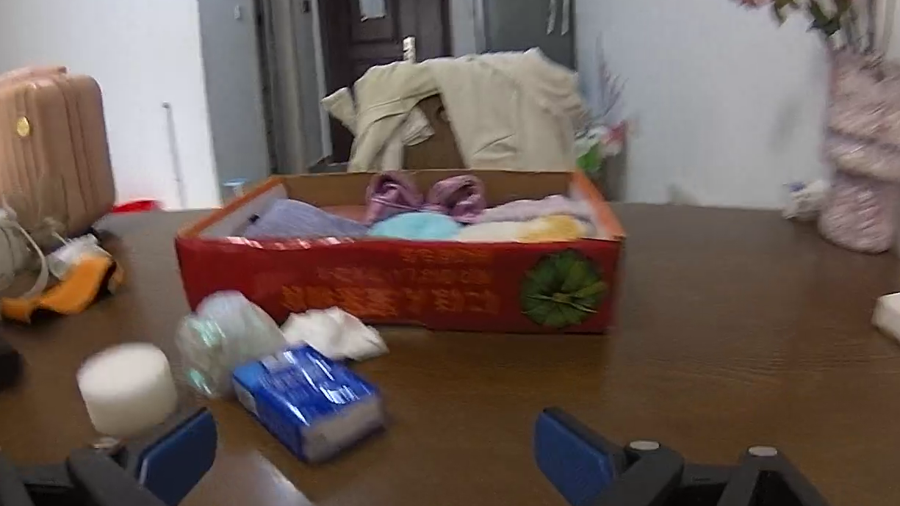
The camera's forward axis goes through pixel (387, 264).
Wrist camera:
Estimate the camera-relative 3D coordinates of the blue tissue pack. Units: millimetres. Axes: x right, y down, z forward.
(-36, 59, 271)
